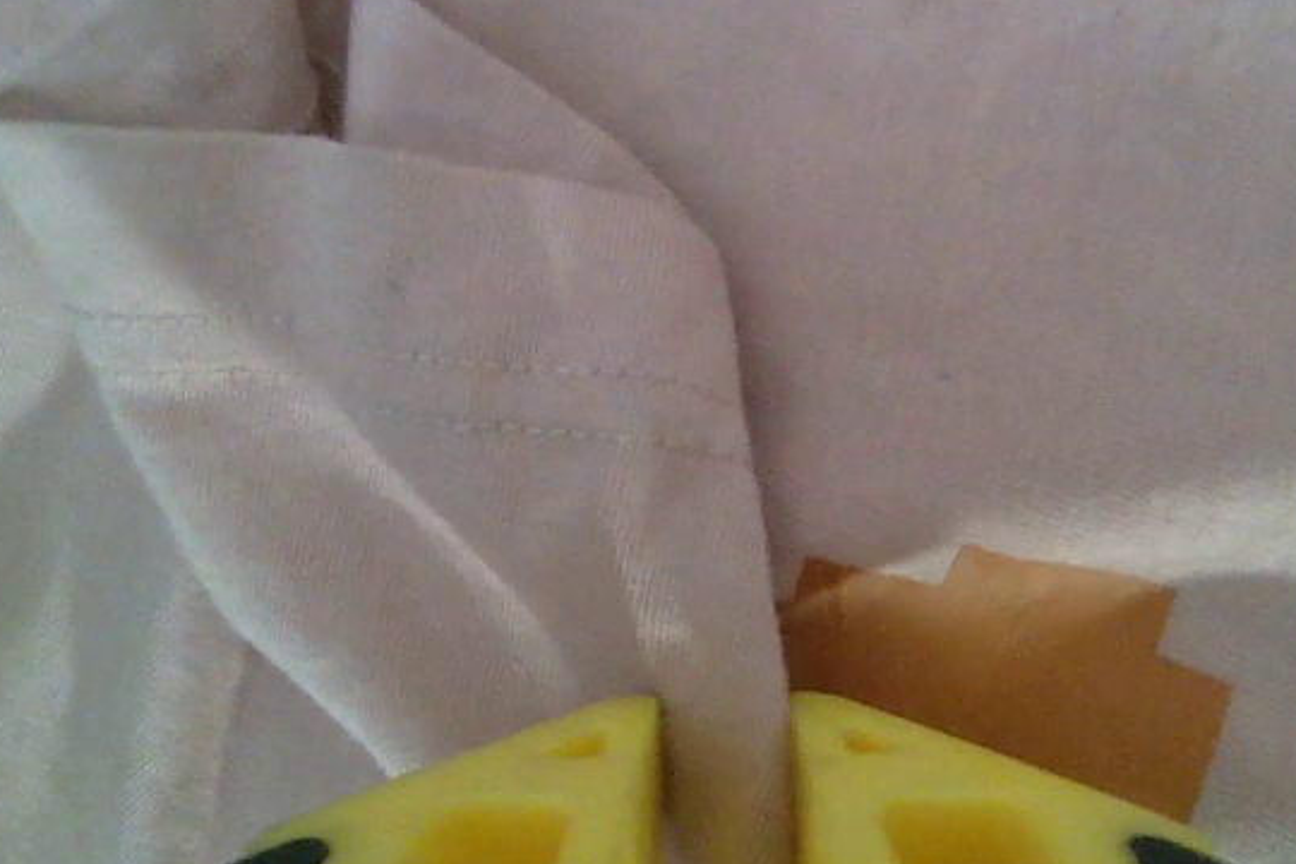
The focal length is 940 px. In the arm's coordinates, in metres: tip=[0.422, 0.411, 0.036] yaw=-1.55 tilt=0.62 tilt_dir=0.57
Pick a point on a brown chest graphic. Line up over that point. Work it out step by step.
Brown chest graphic: pixel (1002, 666)
Where the gripper would land: (726, 736)
Gap right in the picture ≈ 0.026 m
Gap up in the picture ≈ 0.005 m
Picture right, in the arm's axes = (cos(yaw), sin(yaw)) = (cos(-1.55), sin(-1.55)) = (0.021, -1.000)
Picture up, in the arm's axes = (-sin(yaw), cos(yaw)) = (1.000, 0.021)
Move = gap right × picture right + gap up × picture up = 0.026 × (0.021, -1.000) + 0.005 × (1.000, 0.021) = (0.006, -0.026) m
New position = tip + move = (0.422, 0.411) + (0.006, -0.026) = (0.428, 0.385) m
Distance to move = √(0.006² + (-0.026)²) = 0.027 m
Lined up to begin with (within 0.02 m)? 0.027 ≥ 0.02, so no
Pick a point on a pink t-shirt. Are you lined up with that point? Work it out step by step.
Pink t-shirt: pixel (548, 418)
Where the gripper would land: (726, 736)
Gap right in the picture ≈ -0.016 m
Gap up in the picture ≈ 0.031 m
Picture right, in the arm's axes = (cos(yaw), sin(yaw)) = (cos(-1.55), sin(-1.55)) = (0.021, -1.000)
Picture up, in the arm's axes = (-sin(yaw), cos(yaw)) = (1.000, 0.021)
Move = gap right × picture right + gap up × picture up = -0.016 × (0.021, -1.000) + 0.031 × (1.000, 0.021) = (0.031, 0.017) m
New position = tip + move = (0.422, 0.411) + (0.031, 0.017) = (0.453, 0.428) m
Distance to move = √(0.031² + 0.017²) = 0.035 m
Lined up (within 0.02 m)? 0.035 ≥ 0.02, so no
